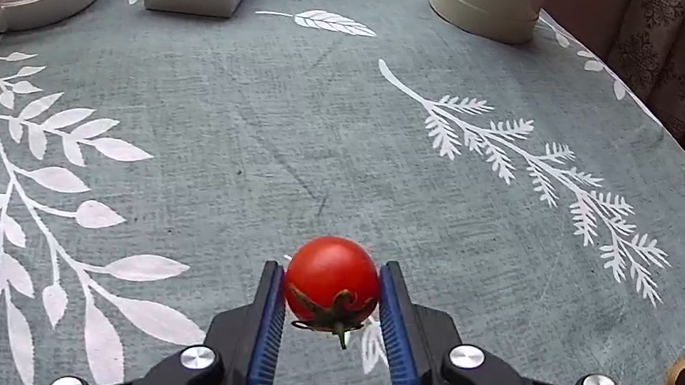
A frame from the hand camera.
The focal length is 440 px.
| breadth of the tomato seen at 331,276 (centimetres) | 3 |
